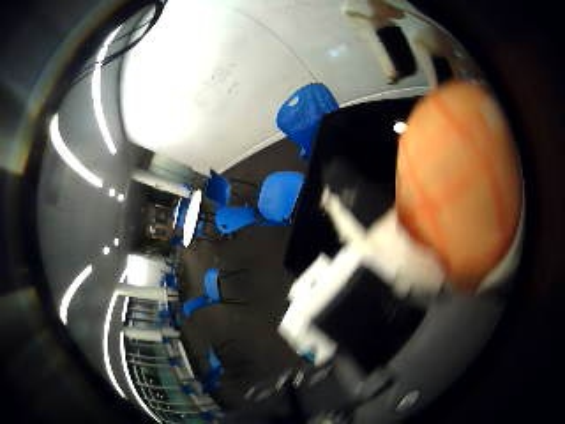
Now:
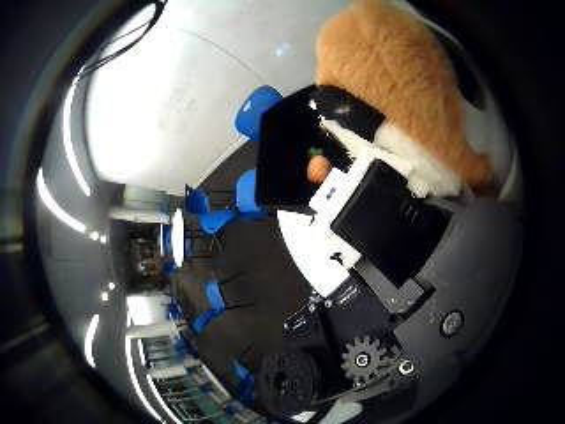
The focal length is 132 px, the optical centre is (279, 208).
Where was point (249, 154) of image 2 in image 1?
[283, 154]
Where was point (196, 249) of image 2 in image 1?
[207, 233]
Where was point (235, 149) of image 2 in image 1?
[273, 142]
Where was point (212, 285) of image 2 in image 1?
[212, 273]
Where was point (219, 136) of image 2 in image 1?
[258, 125]
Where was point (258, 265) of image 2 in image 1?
[263, 269]
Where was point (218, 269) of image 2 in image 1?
[222, 256]
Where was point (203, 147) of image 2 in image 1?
[238, 134]
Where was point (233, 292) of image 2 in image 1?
[231, 288]
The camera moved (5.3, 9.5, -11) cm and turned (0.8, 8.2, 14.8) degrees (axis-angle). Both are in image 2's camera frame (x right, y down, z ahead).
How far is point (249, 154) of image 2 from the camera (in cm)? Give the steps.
Match in image 1: (283, 154)
Lens distortion: small
With the camera's turn undone = (283, 154) rotated by (-0.8, -8.2, -14.8) degrees = (250, 159)
Disparity in y = 159 − 154 = 5 px, too small to triangulate
Estimated depth ≈ 218.0 cm
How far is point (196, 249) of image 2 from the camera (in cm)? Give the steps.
Match in image 1: (207, 233)
Lens distortion: too large to triangulate
Estimated depth ≈ 297.9 cm
